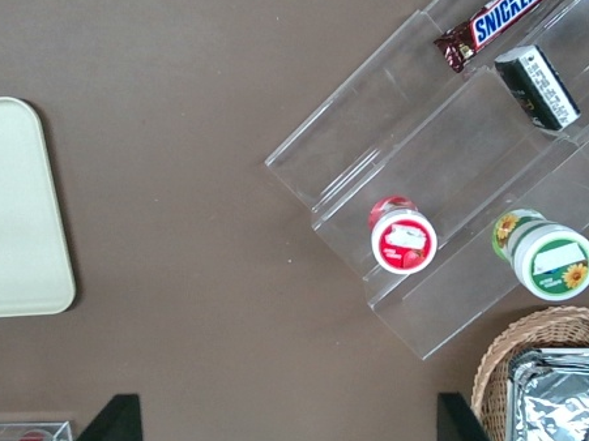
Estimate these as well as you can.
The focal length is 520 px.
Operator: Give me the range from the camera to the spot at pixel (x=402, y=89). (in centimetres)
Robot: 54.7 centimetres.
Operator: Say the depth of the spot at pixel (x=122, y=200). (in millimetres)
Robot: 609 millimetres.
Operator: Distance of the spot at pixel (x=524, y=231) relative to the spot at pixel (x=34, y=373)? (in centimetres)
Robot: 61.0 centimetres.
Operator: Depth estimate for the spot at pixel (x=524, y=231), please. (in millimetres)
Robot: 379 millimetres.
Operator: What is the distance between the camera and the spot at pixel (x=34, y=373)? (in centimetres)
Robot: 67.9 centimetres.
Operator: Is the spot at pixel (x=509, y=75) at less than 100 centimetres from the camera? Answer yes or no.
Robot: Yes.
